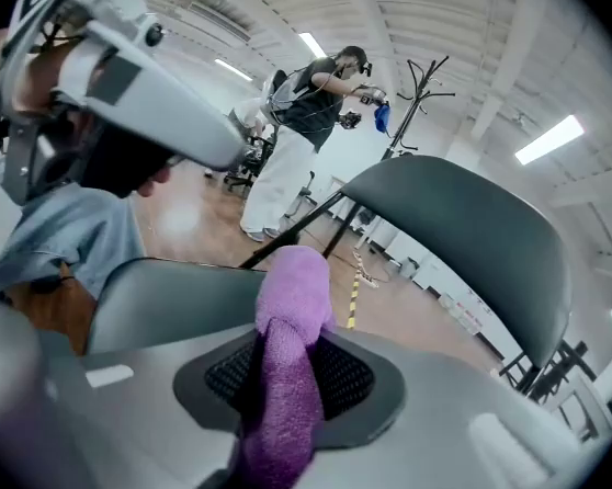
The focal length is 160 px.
the spot at pixel <302, 389> distance from viewpoint: 6.4 centimetres
the spot at pixel <327, 323> distance from viewpoint: 9.6 centimetres
the spot at pixel <278, 212> distance from viewpoint: 127.8 centimetres
the spot at pixel <148, 202> distance from viewpoint: 90.1 centimetres
the spot at pixel <242, 247> distance from viewpoint: 107.3 centimetres
